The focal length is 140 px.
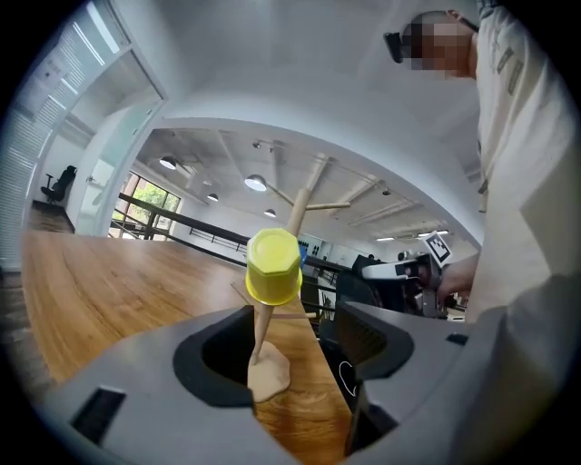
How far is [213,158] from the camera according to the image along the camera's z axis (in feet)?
14.506

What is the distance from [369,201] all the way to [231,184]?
6334mm

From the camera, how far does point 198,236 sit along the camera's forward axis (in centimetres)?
638.3

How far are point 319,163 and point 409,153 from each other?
9.275ft

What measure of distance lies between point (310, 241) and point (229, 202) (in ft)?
16.577

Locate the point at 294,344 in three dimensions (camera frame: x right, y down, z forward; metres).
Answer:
(0.004, 0.290, 0.305)

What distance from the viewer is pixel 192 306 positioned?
300mm

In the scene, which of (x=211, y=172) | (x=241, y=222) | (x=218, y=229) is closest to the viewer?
(x=218, y=229)

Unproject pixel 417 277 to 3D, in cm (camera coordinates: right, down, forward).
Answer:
(20.6, 7.1, 17.6)

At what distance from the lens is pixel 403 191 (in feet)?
4.819

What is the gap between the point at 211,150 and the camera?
396.4cm

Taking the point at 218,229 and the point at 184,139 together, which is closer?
the point at 218,229

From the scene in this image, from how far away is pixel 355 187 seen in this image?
4.354 metres

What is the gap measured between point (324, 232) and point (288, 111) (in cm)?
640.4

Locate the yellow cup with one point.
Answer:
(273, 266)

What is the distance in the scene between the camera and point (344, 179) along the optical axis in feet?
13.706

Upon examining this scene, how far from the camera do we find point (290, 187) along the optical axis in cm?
578.6

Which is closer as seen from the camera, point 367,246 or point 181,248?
point 181,248
